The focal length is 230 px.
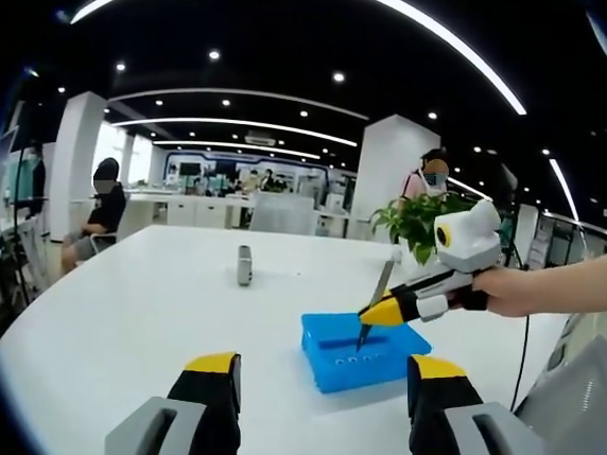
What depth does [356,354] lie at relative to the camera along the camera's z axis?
0.979 feet

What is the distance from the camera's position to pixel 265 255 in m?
0.772

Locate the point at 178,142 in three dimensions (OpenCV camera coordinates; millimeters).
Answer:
(-3259, -2243, 4867)

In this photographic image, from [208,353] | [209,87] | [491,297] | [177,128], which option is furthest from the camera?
[177,128]

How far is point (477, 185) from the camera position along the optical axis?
4407 mm

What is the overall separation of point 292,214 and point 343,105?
8.594 ft

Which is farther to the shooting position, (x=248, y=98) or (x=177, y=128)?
(x=177, y=128)

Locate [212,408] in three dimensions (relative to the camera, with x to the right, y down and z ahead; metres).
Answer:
(-0.034, 0.062, 0.054)

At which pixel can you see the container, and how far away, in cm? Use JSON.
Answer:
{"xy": [369, 352], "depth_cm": 30.5}

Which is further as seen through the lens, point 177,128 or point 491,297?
point 177,128

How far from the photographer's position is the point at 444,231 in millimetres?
218

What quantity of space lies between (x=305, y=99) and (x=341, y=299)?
3.645m

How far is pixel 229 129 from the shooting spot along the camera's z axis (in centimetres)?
477.4

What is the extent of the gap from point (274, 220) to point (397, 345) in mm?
1447

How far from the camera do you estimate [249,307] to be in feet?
1.360

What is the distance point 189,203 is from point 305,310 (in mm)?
2430

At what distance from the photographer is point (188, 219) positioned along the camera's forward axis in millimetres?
2411

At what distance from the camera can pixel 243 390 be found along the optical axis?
8.20 inches
